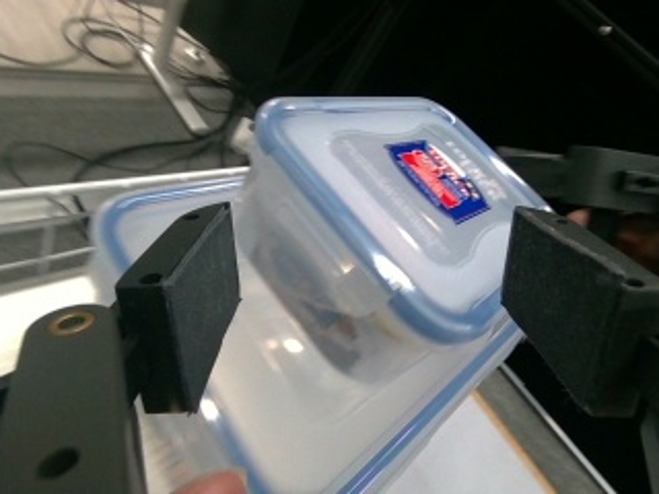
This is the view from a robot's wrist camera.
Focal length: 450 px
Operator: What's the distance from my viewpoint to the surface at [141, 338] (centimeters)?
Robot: 7.7 cm
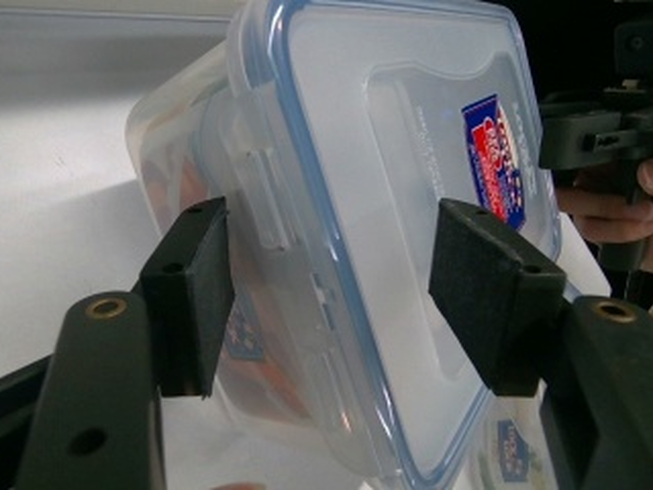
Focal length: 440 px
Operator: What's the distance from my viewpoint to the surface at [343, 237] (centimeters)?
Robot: 9.5 cm
